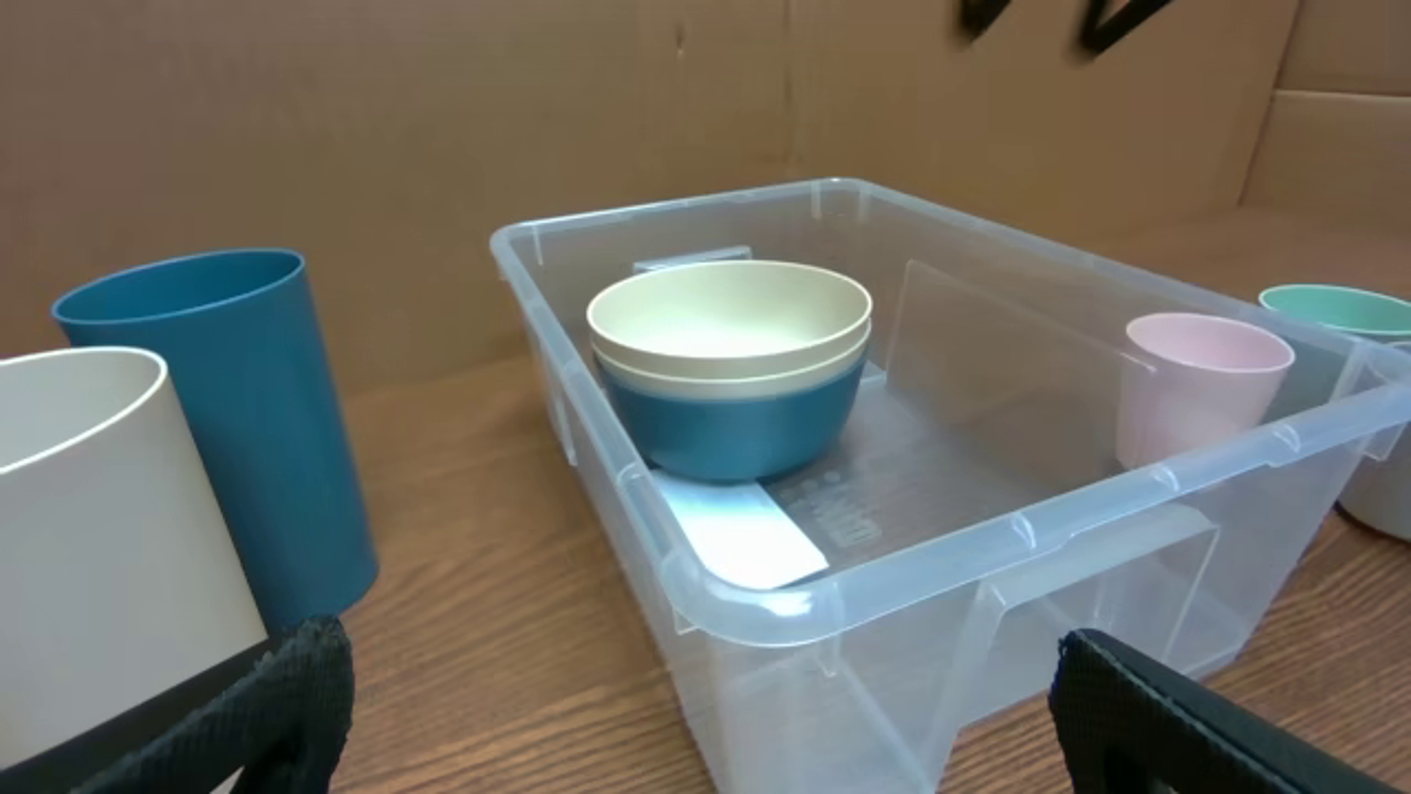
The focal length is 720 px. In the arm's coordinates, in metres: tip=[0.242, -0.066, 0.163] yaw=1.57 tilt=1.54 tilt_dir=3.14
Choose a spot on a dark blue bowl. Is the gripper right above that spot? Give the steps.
Dark blue bowl: pixel (713, 440)
Spot straight below the gripper: below the image
Error right in the image ≈ -0.002 m
Error up in the image ≈ 0.261 m
Image right, in the arm's axes = (cos(yaw), sin(yaw)) = (cos(1.57), sin(1.57)) = (0.001, 1.000)
Image up, in the arm's axes = (-sin(yaw), cos(yaw)) = (-1.000, 0.001)
Move = error right * image right + error up * image up = -0.002 * (0.001, 1.000) + 0.261 * (-1.000, 0.001) = (-0.261, -0.002) m
Target = tip + move = (0.242, -0.066) + (-0.261, -0.002) = (-0.019, -0.068) m
Length of the move = sqrt((-0.261)^2 + (-0.002)^2) = 0.261 m
Lined up (within 0.02 m)? 0.261 >= 0.02, so no
